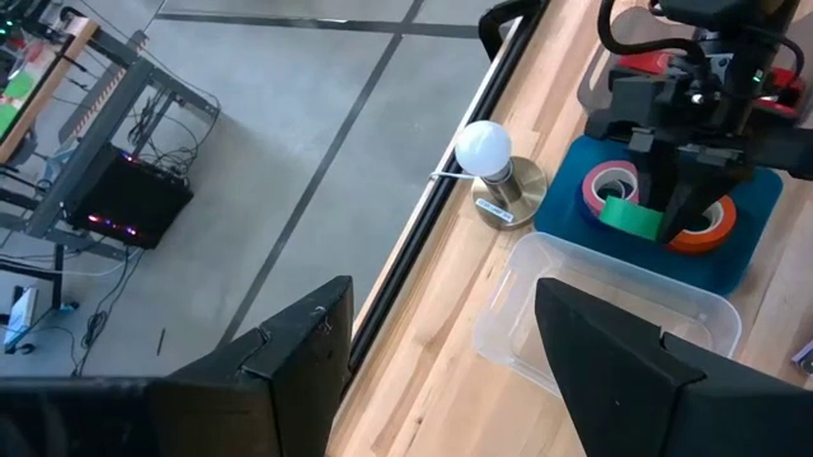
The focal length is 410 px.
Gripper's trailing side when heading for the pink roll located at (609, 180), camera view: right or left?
Left
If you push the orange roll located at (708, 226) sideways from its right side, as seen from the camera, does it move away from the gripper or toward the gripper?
Toward the gripper
